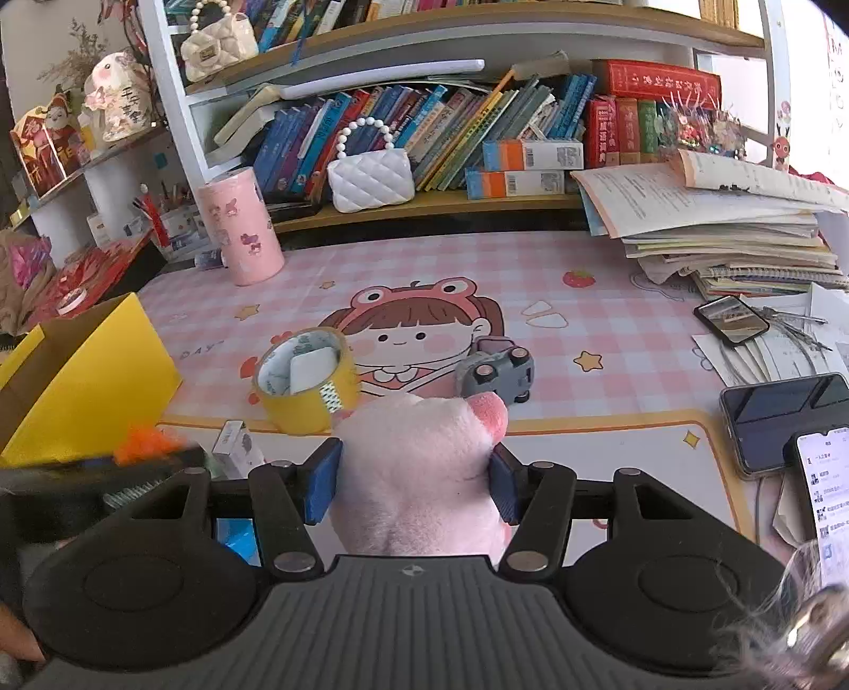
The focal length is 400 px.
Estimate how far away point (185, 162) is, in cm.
54.5
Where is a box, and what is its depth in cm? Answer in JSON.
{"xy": [511, 154], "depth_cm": 50.3}
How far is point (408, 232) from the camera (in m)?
0.596
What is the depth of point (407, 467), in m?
0.115
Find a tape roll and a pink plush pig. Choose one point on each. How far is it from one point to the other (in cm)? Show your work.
Tape roll: pixel (305, 413), depth ≈ 29.3 cm
Pink plush pig: pixel (414, 477), depth ≈ 11.5 cm
Gap in the image plane ≈ 8.2 cm
Depth gap = 29.3 - 11.5 = 17.8 cm
Total distance = √(gap in the image plane² + depth gap²) = √(8.2² + 17.8²) = 19.6 cm
